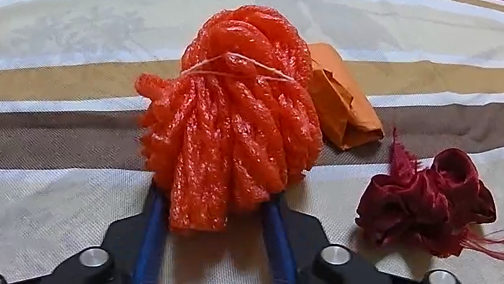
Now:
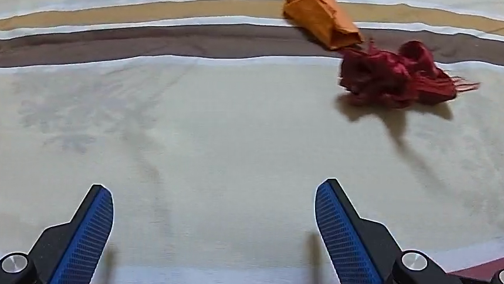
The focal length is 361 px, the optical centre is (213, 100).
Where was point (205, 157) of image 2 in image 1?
out of view
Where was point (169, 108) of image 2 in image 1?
hidden
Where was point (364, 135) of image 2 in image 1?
out of view
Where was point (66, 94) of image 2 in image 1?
out of view
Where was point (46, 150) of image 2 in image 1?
out of view
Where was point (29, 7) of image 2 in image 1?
out of view
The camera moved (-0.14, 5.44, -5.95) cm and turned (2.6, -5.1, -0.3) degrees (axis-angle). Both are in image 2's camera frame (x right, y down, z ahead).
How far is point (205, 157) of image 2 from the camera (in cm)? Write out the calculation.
Same point in image 1: out of view, so can't triangulate
Depth ~ 14.9 cm
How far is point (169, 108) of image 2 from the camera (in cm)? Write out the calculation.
Same point in image 1: hidden, so can't triangulate
Depth ~ 16.8 cm
